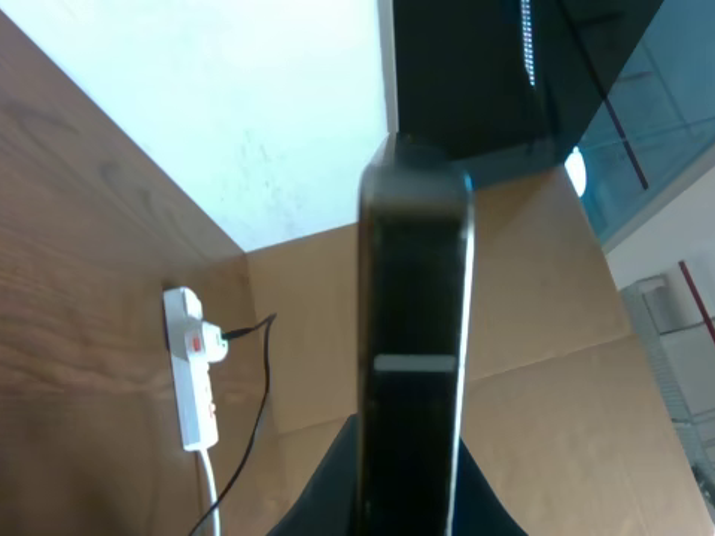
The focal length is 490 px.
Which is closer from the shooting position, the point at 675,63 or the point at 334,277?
the point at 334,277

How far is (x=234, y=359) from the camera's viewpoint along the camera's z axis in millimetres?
869

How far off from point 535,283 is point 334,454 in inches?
40.51

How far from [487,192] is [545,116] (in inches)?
8.51

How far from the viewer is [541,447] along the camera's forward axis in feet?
3.05

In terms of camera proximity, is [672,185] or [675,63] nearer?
[672,185]

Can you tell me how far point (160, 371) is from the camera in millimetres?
594

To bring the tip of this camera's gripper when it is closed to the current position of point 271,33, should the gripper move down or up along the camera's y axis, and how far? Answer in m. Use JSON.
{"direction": "up", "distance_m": 0.303}

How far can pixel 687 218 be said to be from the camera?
201.3 cm

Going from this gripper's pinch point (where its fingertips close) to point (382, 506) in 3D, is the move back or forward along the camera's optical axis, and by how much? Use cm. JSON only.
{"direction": "back", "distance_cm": 3.2}

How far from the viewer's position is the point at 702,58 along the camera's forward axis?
2.24 meters

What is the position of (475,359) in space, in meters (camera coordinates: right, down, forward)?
(0.249, 0.192, 0.998)

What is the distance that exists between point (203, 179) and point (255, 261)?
34.7 cm

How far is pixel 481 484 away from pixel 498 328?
0.99 meters

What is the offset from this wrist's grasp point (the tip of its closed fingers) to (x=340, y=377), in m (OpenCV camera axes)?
(-0.042, 0.197, 0.935)

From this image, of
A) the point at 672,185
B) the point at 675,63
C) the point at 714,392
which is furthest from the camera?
the point at 714,392

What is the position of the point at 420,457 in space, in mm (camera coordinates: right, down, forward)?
(8, 24, 62)

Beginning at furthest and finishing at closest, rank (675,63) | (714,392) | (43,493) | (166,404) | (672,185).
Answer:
(714,392) > (675,63) > (672,185) > (166,404) > (43,493)

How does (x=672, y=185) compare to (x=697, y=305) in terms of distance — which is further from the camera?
(x=697, y=305)

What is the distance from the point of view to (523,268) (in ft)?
3.41

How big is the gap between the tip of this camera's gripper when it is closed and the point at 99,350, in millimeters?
468

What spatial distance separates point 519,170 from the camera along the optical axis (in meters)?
1.10

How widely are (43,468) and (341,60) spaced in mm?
532

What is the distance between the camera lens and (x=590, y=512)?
0.88 metres

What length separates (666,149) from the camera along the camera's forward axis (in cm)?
267.1

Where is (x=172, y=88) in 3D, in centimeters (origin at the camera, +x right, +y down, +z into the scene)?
(-22.5, -21.9, 61.1)

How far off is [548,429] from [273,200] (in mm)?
707
